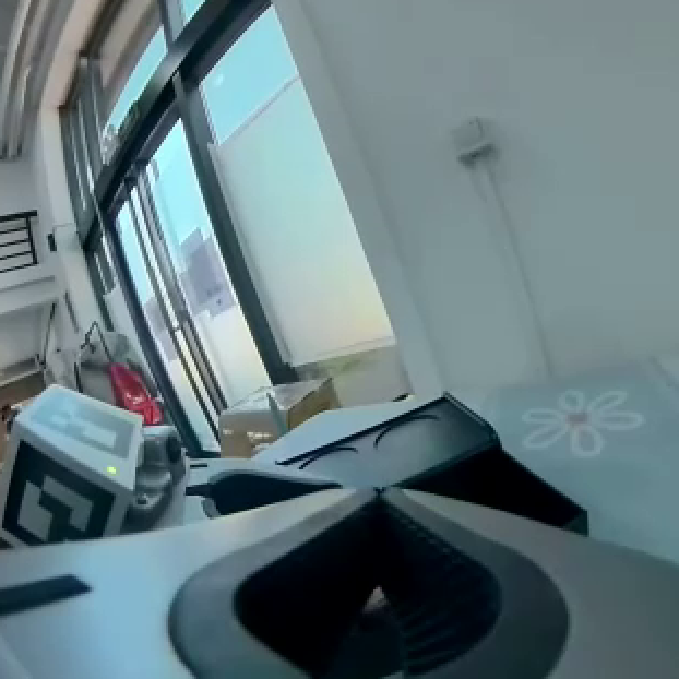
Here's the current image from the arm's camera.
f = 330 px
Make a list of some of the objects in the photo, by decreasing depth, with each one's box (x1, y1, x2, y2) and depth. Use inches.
- red bag: [109, 362, 164, 426]; 81.6 in
- cardboard box: [218, 380, 336, 458]; 45.1 in

